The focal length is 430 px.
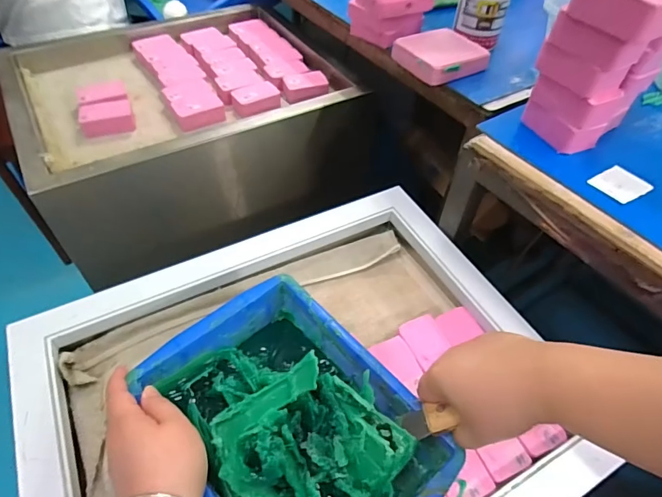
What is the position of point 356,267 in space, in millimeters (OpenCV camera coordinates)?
(34, 26, 578)

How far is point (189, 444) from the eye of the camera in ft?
1.022

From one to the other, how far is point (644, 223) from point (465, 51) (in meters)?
0.299

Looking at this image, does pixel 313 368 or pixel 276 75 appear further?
pixel 276 75

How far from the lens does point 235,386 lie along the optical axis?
15.11 inches

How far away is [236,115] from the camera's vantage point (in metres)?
0.695

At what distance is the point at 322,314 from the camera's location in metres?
0.417

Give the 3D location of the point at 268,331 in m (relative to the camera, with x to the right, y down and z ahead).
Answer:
(-0.069, 0.092, 0.474)

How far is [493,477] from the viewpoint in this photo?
39.5 centimetres

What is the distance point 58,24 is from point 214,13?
12.70 inches

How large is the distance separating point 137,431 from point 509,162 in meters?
0.404

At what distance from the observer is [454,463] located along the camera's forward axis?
0.334 meters

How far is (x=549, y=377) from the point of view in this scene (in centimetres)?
26.6

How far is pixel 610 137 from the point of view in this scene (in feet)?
1.537

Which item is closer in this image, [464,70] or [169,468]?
[169,468]

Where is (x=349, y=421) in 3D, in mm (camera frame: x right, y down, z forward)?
(15, 140, 345)

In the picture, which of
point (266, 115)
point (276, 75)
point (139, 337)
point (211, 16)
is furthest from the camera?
point (211, 16)

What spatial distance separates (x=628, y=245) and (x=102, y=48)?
0.863 metres

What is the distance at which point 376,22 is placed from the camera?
0.568 metres

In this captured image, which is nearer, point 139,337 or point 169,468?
point 169,468

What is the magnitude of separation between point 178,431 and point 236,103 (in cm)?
52.7

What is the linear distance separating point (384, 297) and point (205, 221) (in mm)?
335

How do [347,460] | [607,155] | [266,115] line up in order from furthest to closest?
[266,115] > [607,155] > [347,460]
